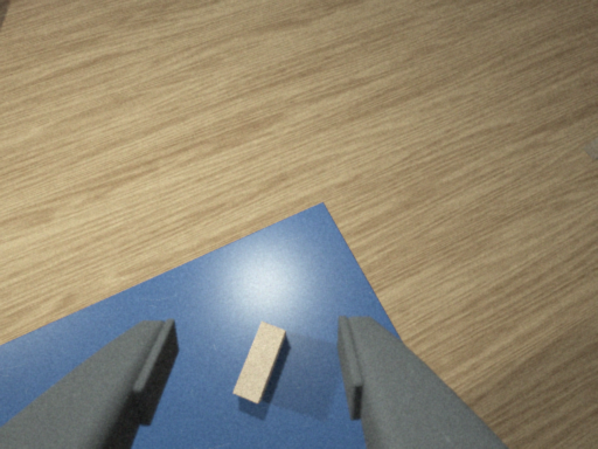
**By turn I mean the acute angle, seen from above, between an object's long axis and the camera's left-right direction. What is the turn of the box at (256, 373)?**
69°

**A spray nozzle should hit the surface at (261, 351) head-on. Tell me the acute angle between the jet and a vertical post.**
0°

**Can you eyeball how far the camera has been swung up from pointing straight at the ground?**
22°

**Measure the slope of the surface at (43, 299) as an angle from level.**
0°

